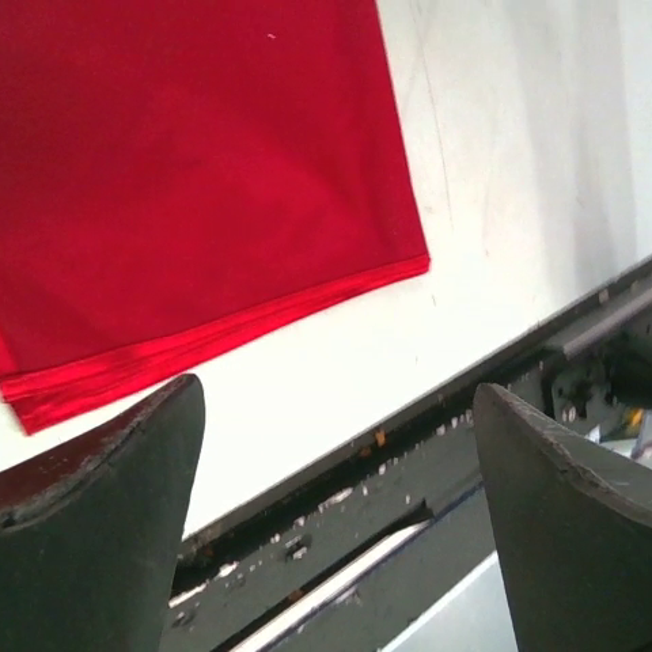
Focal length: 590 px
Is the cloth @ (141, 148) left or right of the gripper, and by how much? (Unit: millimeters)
Left: 88 millimeters

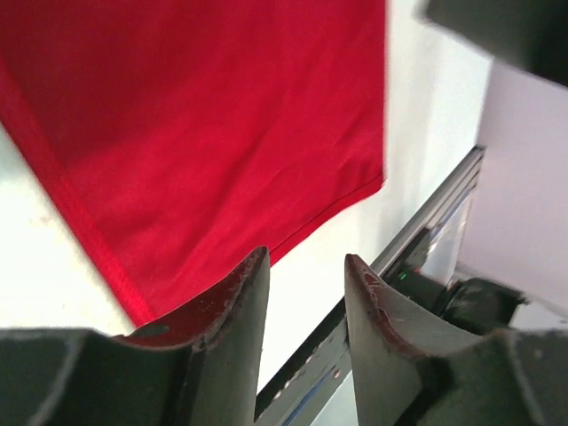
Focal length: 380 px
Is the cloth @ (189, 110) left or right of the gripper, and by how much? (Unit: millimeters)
Left: 54 millimeters

